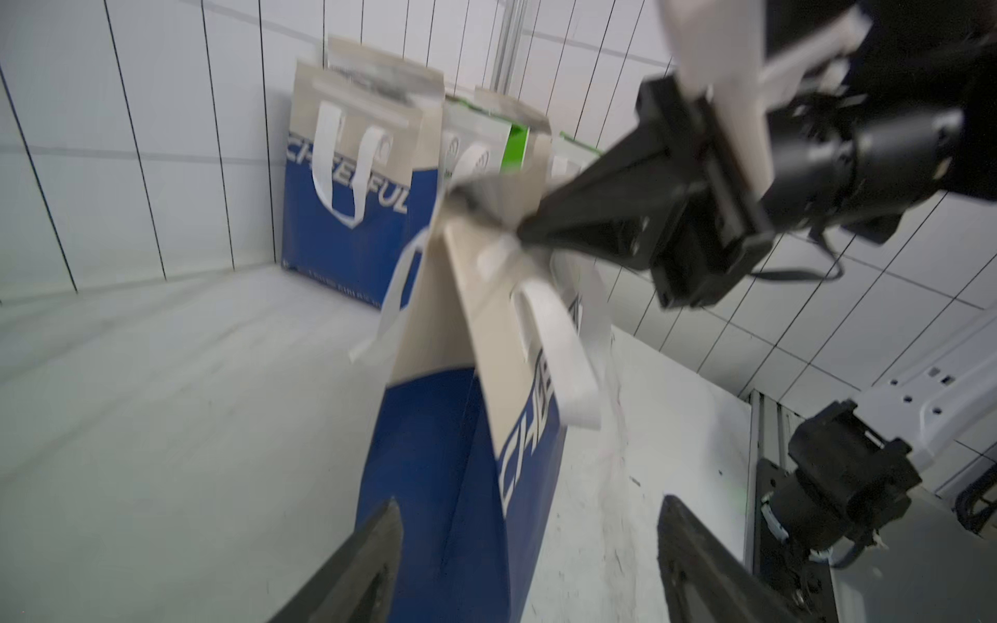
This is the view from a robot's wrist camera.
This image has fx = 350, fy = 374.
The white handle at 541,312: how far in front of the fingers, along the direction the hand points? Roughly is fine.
4 in
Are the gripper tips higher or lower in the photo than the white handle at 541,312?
Lower
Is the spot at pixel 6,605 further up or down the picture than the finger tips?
Down
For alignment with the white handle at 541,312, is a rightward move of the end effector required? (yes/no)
Yes
